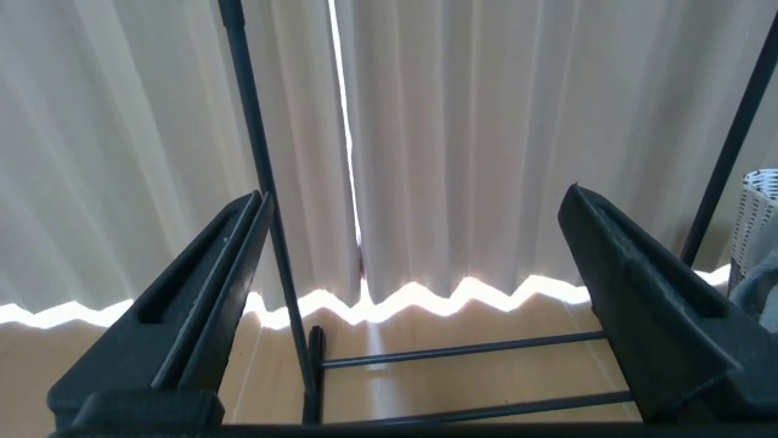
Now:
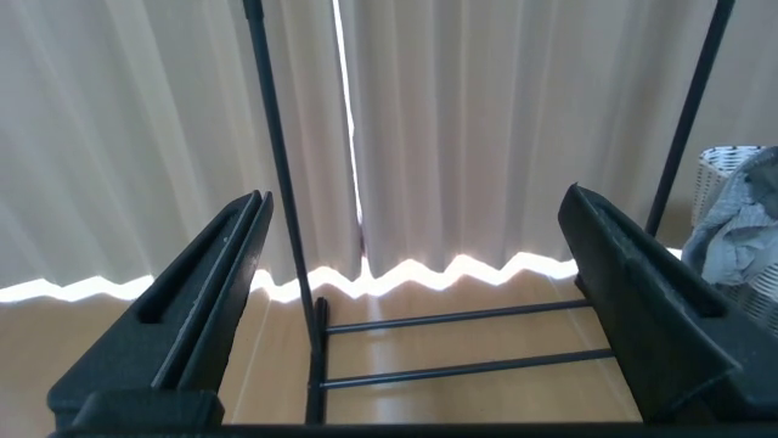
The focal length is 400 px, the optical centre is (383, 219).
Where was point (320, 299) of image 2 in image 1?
[315, 328]
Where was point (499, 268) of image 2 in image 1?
[509, 292]
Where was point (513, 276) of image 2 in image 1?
[525, 302]
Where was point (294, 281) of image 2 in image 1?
[285, 308]
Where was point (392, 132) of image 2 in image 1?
[394, 146]
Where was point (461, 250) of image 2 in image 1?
[468, 271]
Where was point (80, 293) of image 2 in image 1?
[54, 320]
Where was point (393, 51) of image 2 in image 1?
[395, 57]
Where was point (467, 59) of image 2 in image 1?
[479, 65]
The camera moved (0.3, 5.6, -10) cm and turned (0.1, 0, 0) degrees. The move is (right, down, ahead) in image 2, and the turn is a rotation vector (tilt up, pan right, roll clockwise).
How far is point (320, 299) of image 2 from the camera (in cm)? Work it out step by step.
In image 1: (315, 328)
Lens distortion: small
Without the rotation = (315, 328) rotated by (-0.1, 0, 0) degrees = (315, 329)
Shift in y = 329 - 299 = 30 px
Pixels from centre = 329 - 219 = 110 px
Depth = (focal length * move down - pixels from centre * move ahead) / shift = (400 * 5.6 - 110 * (-10)) / 30 = (2240 - (-1100)) / 30 = 3340 / 30 = 111.3 cm
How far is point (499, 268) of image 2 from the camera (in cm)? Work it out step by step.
In image 1: (509, 292)
Lens distortion: small
Without the rotation = (509, 292) rotated by (-0.1, 0, 0) degrees = (509, 293)
Shift in y = 293 - 268 = 25 px
Pixels from centre = 293 - 219 = 74 px
Depth = (focal length * move down - pixels from centre * move ahead) / shift = (400 * 5.6 - 74 * (-10)) / 25 = (2240 - (-740)) / 25 = 2980 / 25 = 119.2 cm
